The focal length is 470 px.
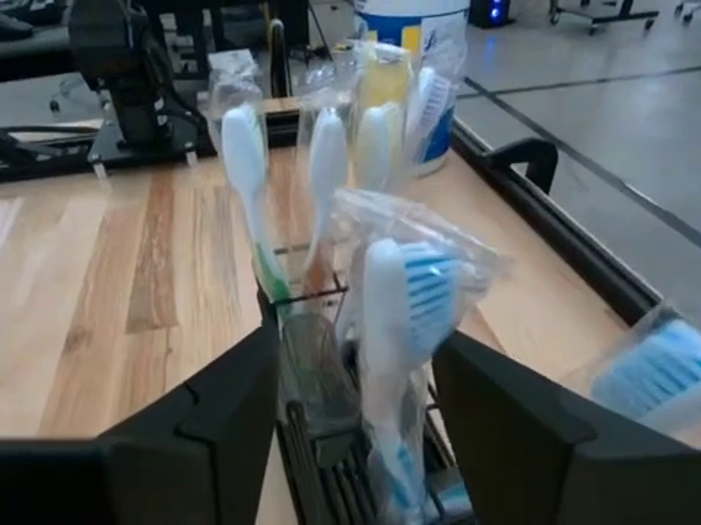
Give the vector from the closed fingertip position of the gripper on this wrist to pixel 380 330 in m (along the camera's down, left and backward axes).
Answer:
(-0.003, -0.006, -0.006)

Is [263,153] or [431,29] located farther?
[431,29]

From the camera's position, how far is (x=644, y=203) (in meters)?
2.120

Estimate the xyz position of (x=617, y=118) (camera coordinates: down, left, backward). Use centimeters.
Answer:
(-82.8, -152.6, -285.9)

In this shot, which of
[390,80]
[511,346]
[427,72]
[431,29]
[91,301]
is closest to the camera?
[390,80]

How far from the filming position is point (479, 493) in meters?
0.084

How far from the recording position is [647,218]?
2.062 meters

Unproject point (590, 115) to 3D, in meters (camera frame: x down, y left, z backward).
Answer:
(-0.856, -1.392, -2.885)

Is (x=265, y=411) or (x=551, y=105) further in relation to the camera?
(x=551, y=105)

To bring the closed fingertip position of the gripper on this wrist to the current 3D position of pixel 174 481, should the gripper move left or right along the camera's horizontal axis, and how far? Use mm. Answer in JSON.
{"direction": "left", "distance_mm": 19}

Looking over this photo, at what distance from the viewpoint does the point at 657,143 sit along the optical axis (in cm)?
260.0

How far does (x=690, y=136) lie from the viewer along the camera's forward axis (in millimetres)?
2654

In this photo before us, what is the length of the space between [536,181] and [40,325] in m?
0.491

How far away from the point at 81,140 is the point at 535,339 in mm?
560

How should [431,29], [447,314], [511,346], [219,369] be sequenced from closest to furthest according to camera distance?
1. [219,369]
2. [447,314]
3. [511,346]
4. [431,29]

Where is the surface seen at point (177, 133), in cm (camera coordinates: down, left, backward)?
(-16.0, 21.4, -57.2)

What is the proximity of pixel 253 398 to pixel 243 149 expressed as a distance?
0.356 feet

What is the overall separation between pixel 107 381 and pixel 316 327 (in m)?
0.180

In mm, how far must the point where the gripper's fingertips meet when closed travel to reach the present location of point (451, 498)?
75

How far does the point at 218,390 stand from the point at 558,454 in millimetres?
47

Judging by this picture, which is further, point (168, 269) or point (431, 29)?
point (431, 29)

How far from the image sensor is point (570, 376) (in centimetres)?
31.8

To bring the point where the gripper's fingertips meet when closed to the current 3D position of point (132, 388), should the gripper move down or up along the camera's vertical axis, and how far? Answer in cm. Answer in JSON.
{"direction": "down", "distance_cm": 6.4}

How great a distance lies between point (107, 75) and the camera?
0.482 meters

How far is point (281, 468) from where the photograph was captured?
0.262m

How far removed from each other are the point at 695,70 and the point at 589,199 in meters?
2.078

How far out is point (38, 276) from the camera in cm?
39.2
